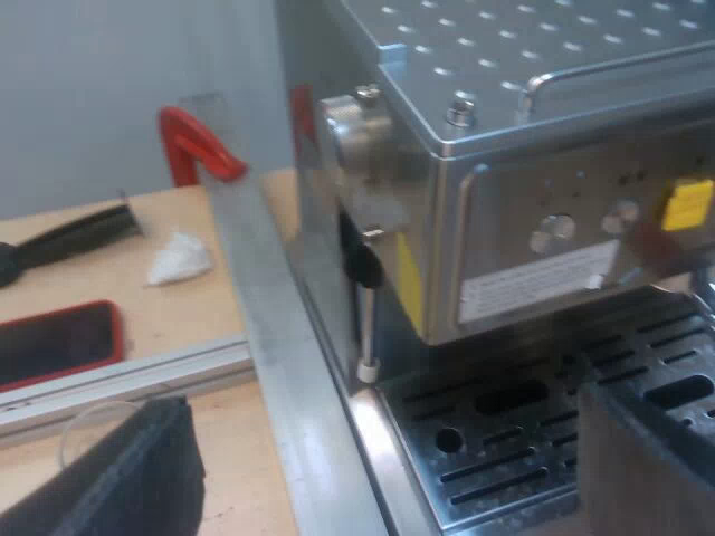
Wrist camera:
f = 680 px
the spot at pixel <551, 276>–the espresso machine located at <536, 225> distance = 33 mm
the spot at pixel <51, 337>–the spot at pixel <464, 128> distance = 456 mm
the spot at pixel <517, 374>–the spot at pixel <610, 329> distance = 85 mm
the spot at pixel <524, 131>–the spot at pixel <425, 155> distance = 33 mm
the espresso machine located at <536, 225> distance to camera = 252 mm
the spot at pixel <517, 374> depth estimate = 479 mm
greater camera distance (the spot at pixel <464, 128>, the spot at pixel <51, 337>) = the spot at pixel <51, 337>
